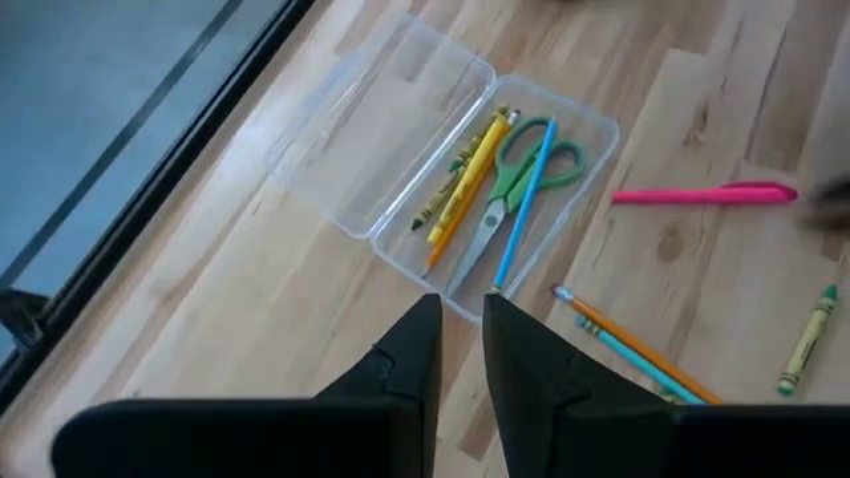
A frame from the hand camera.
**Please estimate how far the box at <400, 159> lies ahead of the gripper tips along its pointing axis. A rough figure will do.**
The remaining forward travel before the fingers are even with the box at <400, 159> is 34 centimeters.

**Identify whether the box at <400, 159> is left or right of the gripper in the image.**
For alignment with the box at <400, 159>, the direction of travel is left.

